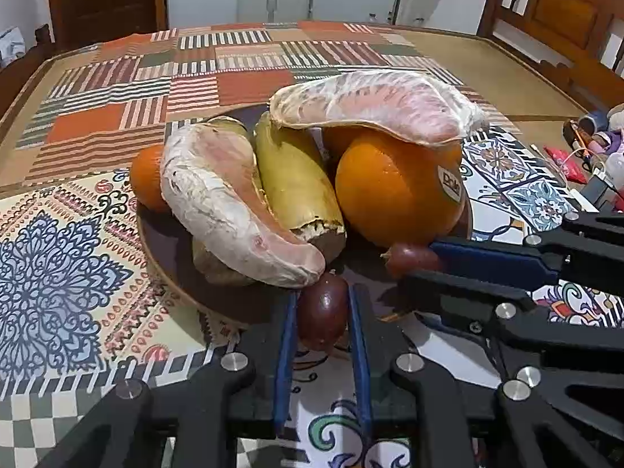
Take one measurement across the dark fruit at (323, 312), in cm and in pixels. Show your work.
Actual span: about 2.6 cm
Opposite edges: (323, 276), (323, 350)
Apparent span = 350 - 276 = 74 px
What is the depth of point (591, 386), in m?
0.061
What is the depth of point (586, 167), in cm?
69.2
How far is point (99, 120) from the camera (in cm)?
58.8
